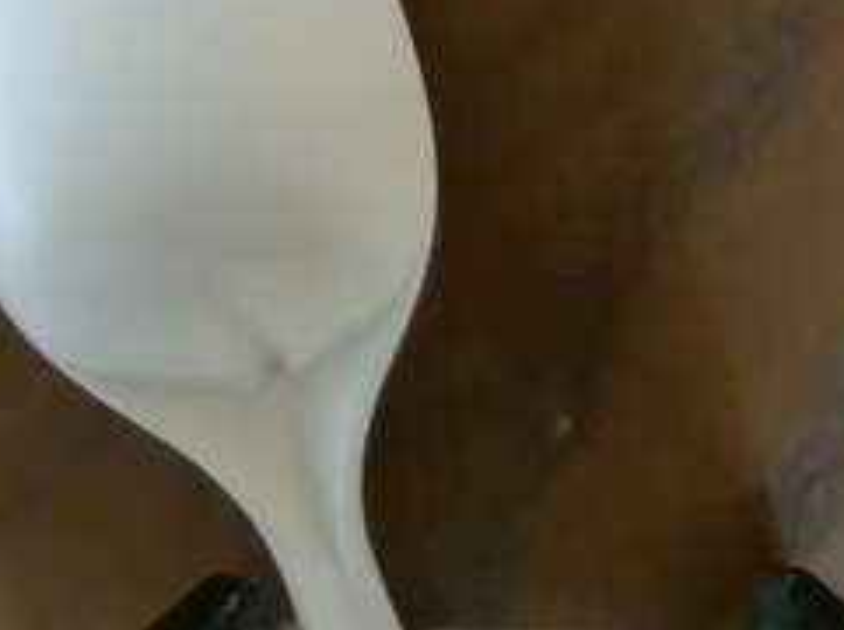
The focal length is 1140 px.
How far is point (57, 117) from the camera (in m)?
0.09
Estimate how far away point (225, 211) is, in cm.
9.0
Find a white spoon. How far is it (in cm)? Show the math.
Pixel: (169, 82)
Edges: (17, 325), (431, 207)
Span in the image = √((431 − 17)² + (325 − 207)²) = 430 px
Physical span ≈ 3.6 cm
Distance from the camera = focal length × physical span ÷ span in the image = 1140 × 3.6 ÷ 430 = 9.5 cm
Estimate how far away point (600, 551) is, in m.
0.10
